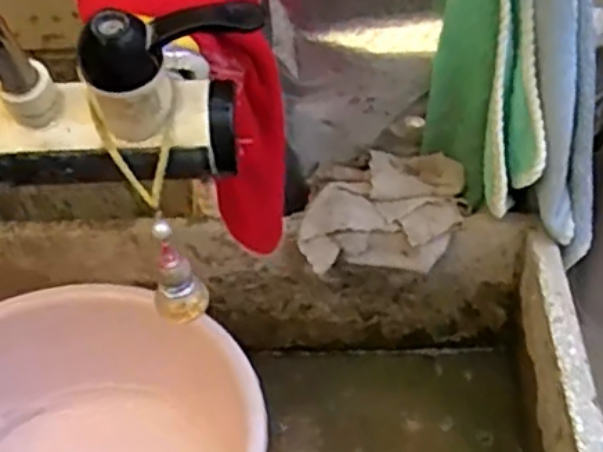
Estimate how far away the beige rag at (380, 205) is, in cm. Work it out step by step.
Edge pixels: (301, 217), (463, 217)
Actual span ~ 16.0 cm
Span in pixels = 463 - 301 = 162 px
Focal length ~ 770 px
Depth = focal length * actual span / span in pixels = 770 * 16.0 / 162 = 76.0 cm
